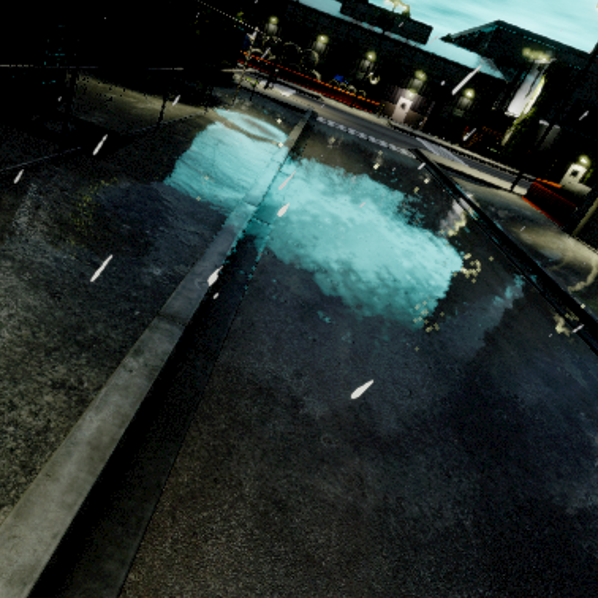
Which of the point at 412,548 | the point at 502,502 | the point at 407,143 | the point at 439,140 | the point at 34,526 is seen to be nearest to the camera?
the point at 34,526

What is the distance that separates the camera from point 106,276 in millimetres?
5955

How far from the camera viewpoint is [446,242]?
14.4 metres

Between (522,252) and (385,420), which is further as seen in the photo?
(522,252)

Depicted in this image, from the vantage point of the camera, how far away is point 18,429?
3.54 meters

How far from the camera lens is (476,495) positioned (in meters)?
5.01

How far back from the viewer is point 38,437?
3.57 m

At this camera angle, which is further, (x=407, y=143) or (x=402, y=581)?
(x=407, y=143)

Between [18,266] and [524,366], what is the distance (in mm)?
7426

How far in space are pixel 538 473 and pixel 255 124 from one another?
18079mm

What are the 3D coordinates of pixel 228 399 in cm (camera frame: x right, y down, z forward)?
(-67, 94, 467)

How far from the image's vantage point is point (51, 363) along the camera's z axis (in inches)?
169

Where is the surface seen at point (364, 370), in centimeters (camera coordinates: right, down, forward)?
(74, 87, 625)

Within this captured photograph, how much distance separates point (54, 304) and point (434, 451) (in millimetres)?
4157

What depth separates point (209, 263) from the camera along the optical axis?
644cm

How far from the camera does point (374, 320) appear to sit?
7.73 m

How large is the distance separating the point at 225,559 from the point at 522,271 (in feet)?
42.9

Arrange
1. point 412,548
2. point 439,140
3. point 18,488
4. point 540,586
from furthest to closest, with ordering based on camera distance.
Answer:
point 439,140 → point 540,586 → point 412,548 → point 18,488

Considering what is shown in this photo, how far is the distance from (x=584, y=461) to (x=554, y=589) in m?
2.54

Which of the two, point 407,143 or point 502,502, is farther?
point 407,143

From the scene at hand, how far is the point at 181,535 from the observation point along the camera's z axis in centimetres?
322

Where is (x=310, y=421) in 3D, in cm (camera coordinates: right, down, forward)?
(9, 118, 491)

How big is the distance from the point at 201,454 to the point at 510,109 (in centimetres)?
6537
